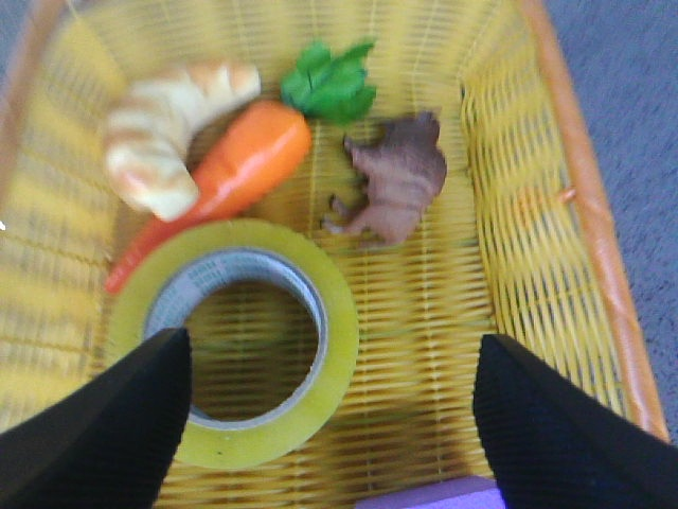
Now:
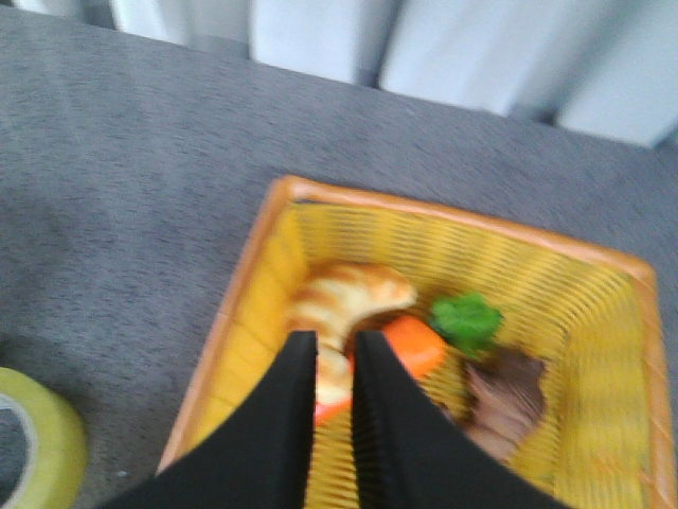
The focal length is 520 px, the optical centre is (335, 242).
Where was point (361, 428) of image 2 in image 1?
on the gripper
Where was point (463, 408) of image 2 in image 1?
[358, 195]
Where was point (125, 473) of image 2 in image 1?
out of view
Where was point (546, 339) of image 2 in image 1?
[439, 97]
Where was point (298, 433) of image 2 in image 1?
on the gripper
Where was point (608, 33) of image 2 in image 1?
out of view
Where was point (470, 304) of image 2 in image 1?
[329, 67]
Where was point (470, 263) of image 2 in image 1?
[325, 26]
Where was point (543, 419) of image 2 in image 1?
[453, 182]
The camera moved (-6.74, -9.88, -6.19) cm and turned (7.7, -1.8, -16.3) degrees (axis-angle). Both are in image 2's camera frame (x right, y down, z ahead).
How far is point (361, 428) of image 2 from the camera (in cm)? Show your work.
In image 1: it moves with the camera, so can't triangulate
Estimated depth ~ 8.1 cm
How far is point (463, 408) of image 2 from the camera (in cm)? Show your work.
In image 1: (358, 195)
Lens distortion: small
Corrected for the turn = (358, 195) rotated by (-7.7, 1.8, 16.3) degrees = (377, 275)
Disparity in y = 275 - 408 = -133 px
Pixels from centre = 275 - 242 = 33 px
Depth = (focal length * move down - pixels from centre * move ahead) / disparity = (520 * (-9.88) - 33 * (-6.19)) / (-133) = (-5137.6 - (-204.27)) / (-133) = -4933.33 / (-133) = 37.1 cm
